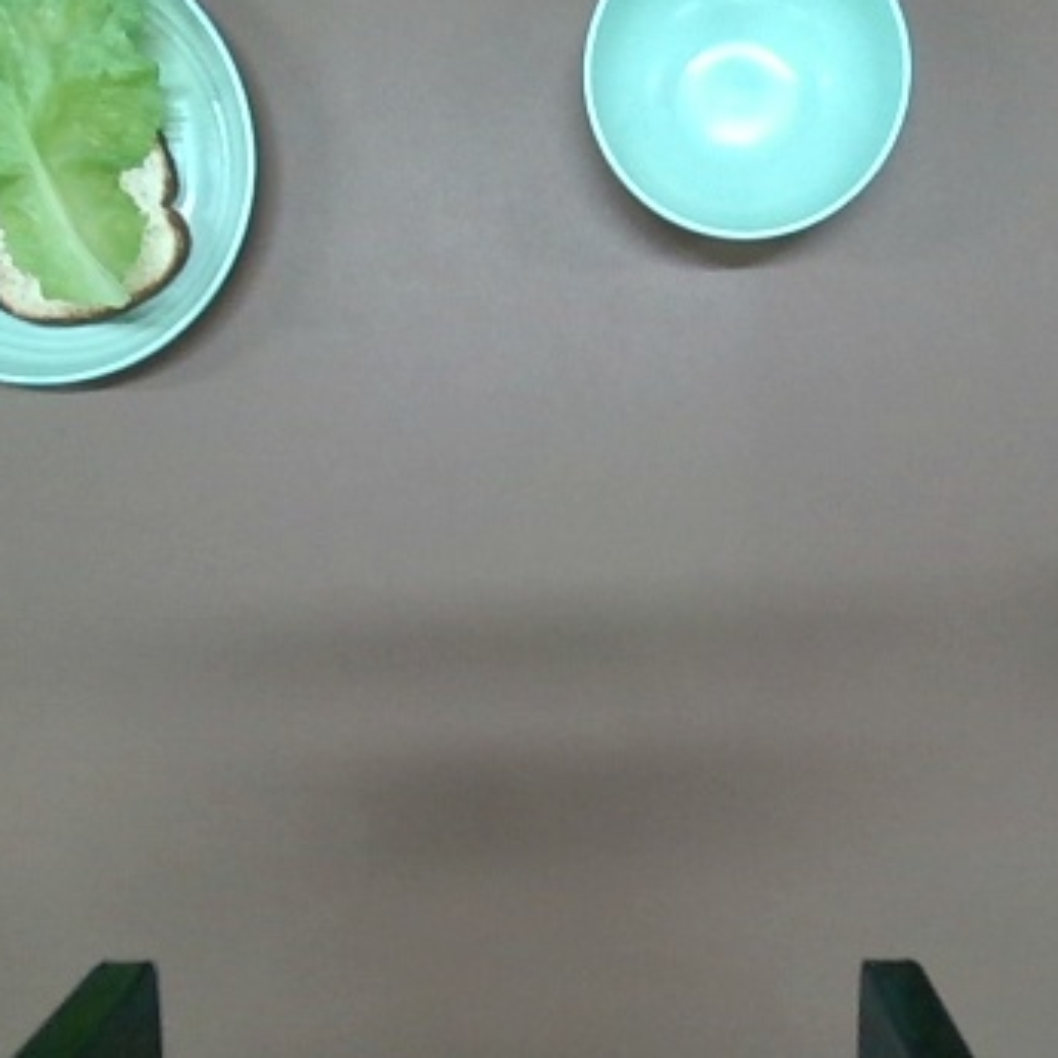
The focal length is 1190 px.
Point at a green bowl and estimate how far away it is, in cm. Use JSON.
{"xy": [750, 44], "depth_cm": 52.1}
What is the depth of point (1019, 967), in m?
0.595
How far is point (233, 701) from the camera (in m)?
0.572
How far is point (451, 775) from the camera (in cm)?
57.8
